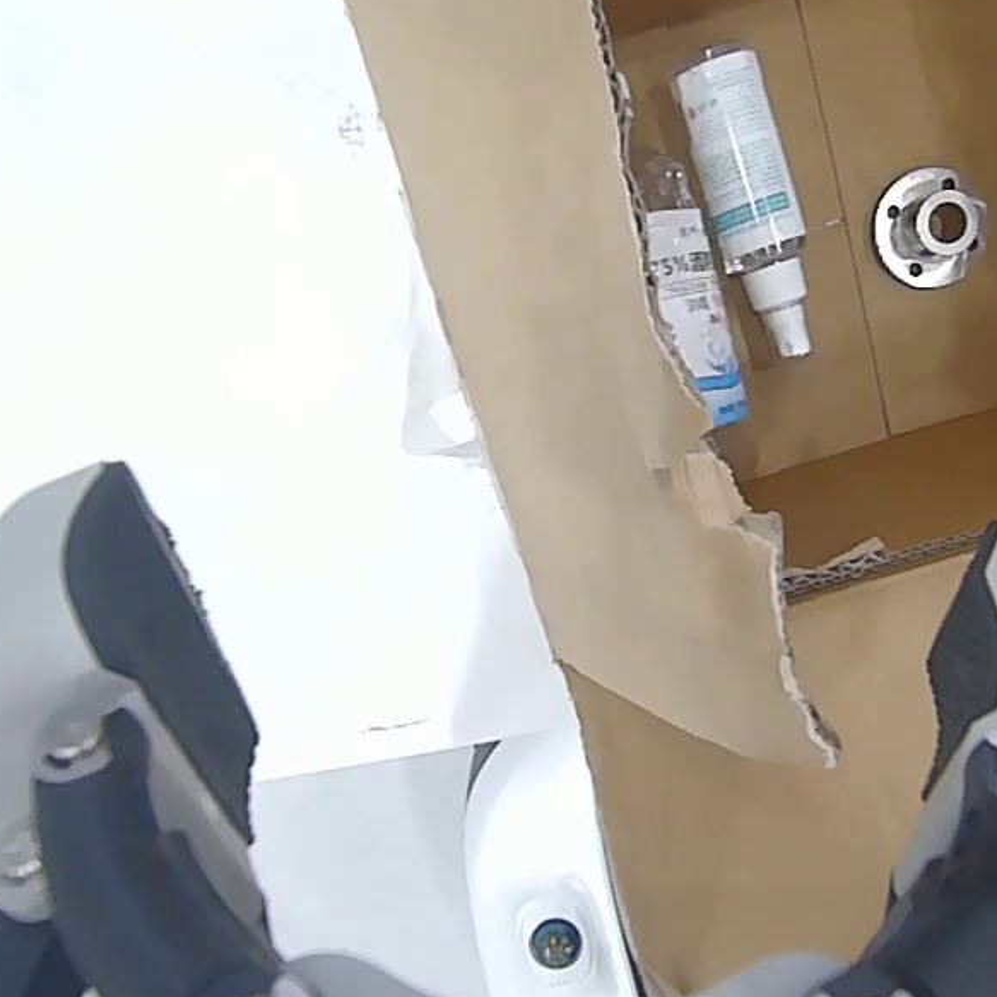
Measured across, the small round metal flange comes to 5.2 centimeters.
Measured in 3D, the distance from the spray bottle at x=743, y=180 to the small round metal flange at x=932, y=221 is 10.2 centimeters.
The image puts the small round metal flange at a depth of 38.8 centimeters.
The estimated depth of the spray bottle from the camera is 36.0 centimeters.
